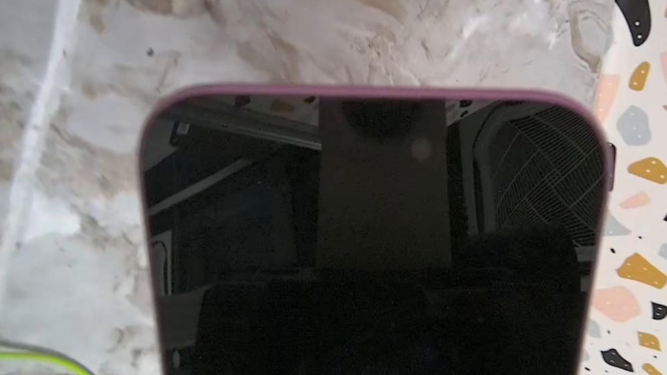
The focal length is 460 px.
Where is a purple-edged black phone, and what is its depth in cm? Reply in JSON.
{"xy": [371, 283], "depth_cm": 7.4}
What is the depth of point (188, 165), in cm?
6.7
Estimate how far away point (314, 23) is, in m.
0.200
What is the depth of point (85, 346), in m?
0.190
